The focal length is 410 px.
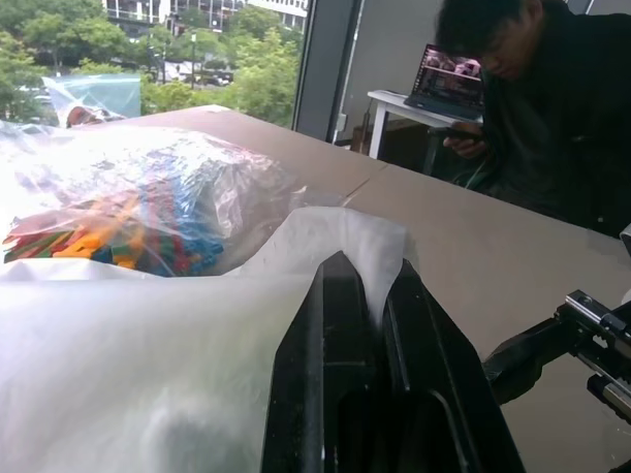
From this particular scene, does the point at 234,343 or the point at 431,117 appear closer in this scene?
the point at 234,343

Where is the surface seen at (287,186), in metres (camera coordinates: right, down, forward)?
(-0.032, -0.057, 0.468)

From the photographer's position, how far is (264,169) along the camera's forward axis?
473 millimetres

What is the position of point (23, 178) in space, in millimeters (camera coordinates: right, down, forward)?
(-213, -43, 299)

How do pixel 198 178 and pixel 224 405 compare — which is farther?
pixel 198 178

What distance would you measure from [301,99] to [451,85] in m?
0.47

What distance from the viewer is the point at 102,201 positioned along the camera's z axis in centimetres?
32.0

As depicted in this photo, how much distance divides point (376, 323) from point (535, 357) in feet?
0.39

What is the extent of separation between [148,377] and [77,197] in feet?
0.91

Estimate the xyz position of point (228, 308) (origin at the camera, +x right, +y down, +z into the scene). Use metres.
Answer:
(-0.019, 0.016, 0.092)

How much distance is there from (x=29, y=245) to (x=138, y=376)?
0.22 meters

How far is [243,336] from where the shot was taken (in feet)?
0.28

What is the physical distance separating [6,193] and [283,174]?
27.9 centimetres

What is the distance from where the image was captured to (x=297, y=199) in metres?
0.45

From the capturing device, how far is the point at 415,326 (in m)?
0.07

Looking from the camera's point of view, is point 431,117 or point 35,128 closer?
point 35,128

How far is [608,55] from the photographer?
0.84 metres

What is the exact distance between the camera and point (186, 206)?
1.179ft

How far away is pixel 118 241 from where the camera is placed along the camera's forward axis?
0.28 m

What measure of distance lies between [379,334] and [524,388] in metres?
0.12

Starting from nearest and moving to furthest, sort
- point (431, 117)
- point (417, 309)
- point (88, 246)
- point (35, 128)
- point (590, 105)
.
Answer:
point (417, 309)
point (88, 246)
point (35, 128)
point (590, 105)
point (431, 117)

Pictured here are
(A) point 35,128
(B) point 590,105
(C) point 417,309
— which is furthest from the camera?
(B) point 590,105

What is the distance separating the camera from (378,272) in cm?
7.6
